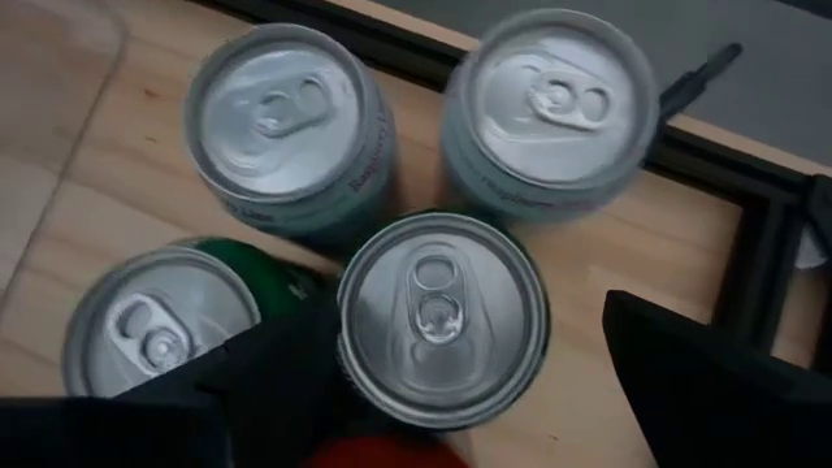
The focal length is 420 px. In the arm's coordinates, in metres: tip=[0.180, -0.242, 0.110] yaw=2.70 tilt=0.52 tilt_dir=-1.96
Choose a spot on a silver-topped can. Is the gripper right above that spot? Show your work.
Silver-topped can: at (442, 319)
Spot straight below the gripper: (460, 308)
Gap right in the image ~ -0.004 m
Gap up in the image ~ -0.003 m
Image right, in the arm's axes = (cos(yaw), sin(yaw)) = (cos(2.70), sin(2.70)) = (-0.904, 0.427)
Image up, in the arm's axes = (-sin(yaw), cos(yaw)) = (-0.427, -0.904)
Move = gap right * image right + gap up * image up = -0.004 * (-0.904, 0.427) + (-0.003) * (-0.427, -0.904) = (0.005, 0.001) m
Target = tip + move = (0.180, -0.242) + (0.005, 0.001) = (0.185, -0.241) m
Length of the move = sqrt(0.005**2 + 0.001**2) = 0.005 m
Lined up (within 0.02 m)? 0.005 < 0.02, so yes
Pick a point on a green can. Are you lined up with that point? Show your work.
Green can: at (169, 332)
Spot straight below the gripper: (460, 308)
Gap right in the image ~ -0.076 m
Gap up in the image ~ -0.006 m
Image right, in the arm's axes = (cos(yaw), sin(yaw)) = (cos(2.70), sin(2.70)) = (-0.904, 0.427)
Image up, in the arm's axes = (-sin(yaw), cos(yaw)) = (-0.427, -0.904)
Move = gap right * image right + gap up * image up = -0.076 * (-0.904, 0.427) + (-0.006) * (-0.427, -0.904) = (0.071, -0.027) m
Target = tip + move = (0.180, -0.242) + (0.071, -0.027) = (0.251, -0.269) m
Length of the move = sqrt(0.071**2 + (-0.027)**2) = 0.076 m
Lined up (within 0.02 m)? 0.076 >= 0.02, so no
